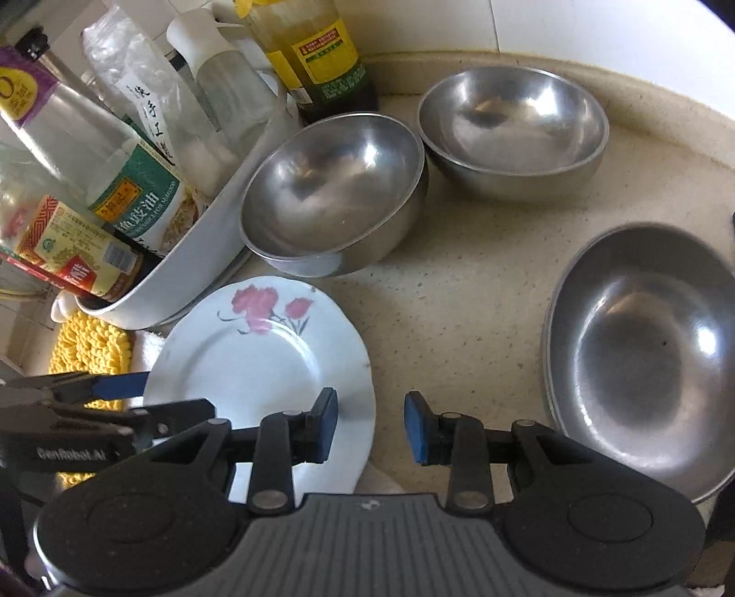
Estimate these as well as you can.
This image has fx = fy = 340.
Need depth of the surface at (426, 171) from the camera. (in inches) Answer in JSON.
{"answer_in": 6.6}
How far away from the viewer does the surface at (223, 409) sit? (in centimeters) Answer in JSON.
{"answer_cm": 19.8}
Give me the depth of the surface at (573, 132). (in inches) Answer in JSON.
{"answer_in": 6.4}
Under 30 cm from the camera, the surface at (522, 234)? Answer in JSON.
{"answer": true}
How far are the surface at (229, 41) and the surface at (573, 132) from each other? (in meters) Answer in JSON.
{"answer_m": 0.327}
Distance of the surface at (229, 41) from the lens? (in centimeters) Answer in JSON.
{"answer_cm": 24.0}
